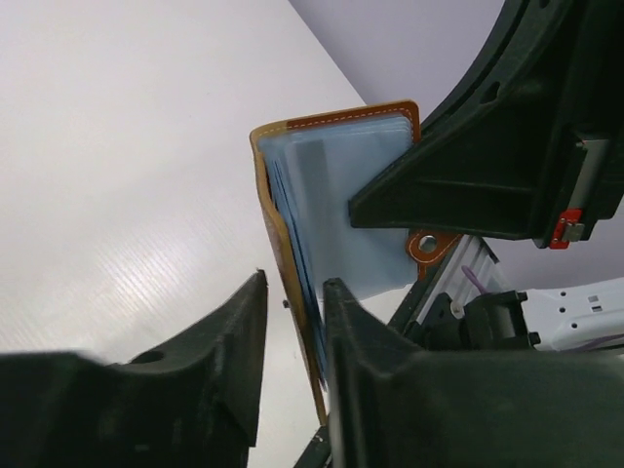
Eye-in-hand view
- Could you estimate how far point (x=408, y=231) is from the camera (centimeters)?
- 19.7 cm
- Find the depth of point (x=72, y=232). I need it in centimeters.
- 32.0 cm
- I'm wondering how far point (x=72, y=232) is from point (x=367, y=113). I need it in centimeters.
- 27.8 cm
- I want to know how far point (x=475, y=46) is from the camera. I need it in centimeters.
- 58.9 cm
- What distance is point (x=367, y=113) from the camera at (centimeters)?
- 16.8 cm
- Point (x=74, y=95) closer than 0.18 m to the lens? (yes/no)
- no
